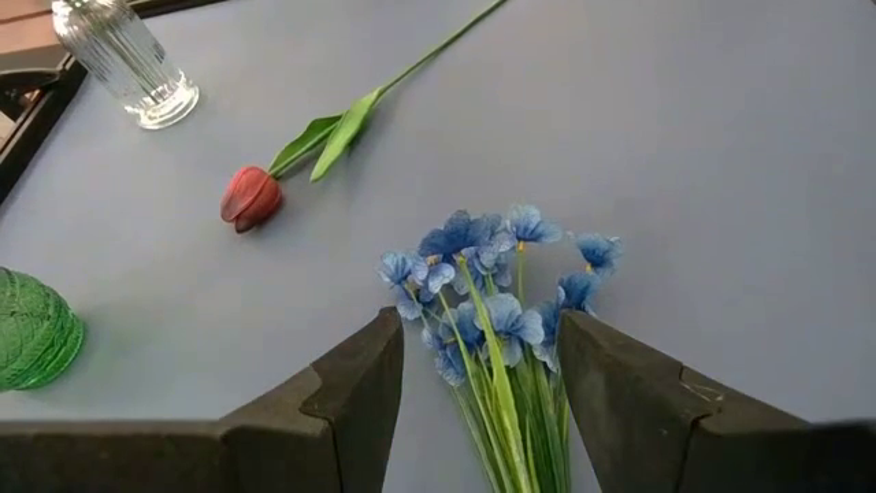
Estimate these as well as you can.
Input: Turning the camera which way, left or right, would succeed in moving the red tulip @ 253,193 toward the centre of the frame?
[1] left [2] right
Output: [1] left
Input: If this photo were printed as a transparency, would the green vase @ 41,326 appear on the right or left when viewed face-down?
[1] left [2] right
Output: [2] right
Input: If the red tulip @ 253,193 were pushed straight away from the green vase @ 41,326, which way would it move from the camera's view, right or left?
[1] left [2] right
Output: [2] right
